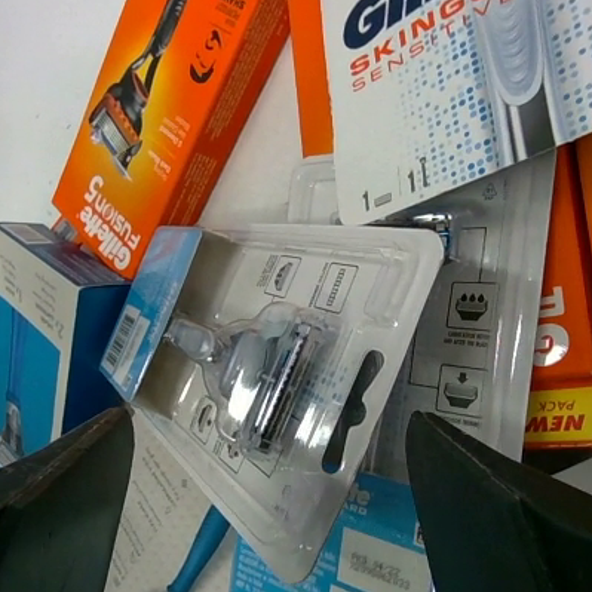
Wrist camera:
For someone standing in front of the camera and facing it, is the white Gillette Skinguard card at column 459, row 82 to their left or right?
Left.
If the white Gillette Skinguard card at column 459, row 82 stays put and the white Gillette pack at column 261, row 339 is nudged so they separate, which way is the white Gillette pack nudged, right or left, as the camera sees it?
Left.
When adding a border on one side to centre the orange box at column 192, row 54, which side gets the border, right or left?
Left.
